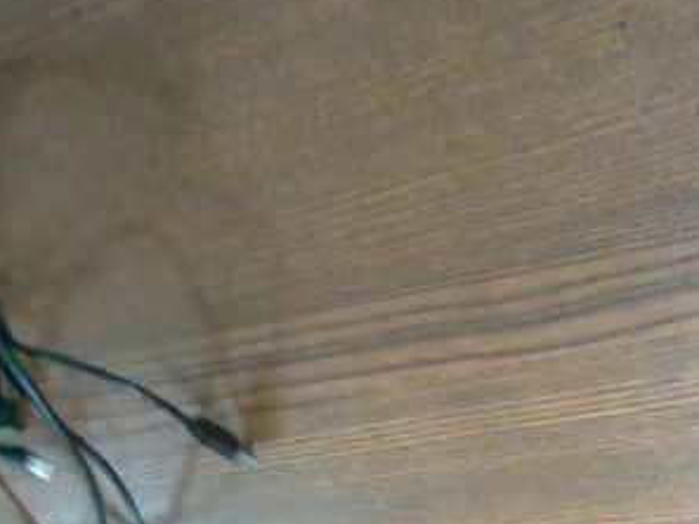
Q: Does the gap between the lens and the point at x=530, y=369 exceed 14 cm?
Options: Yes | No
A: Yes
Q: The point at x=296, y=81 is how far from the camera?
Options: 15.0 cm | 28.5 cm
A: 28.5 cm
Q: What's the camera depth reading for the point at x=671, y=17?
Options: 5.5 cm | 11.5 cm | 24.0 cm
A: 24.0 cm
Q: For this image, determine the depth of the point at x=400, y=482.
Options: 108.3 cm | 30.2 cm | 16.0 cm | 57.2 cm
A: 30.2 cm
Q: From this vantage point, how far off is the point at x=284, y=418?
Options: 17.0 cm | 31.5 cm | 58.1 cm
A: 31.5 cm
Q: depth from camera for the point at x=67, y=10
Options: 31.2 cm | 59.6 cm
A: 31.2 cm
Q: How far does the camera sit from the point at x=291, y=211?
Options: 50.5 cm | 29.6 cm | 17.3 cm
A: 29.6 cm
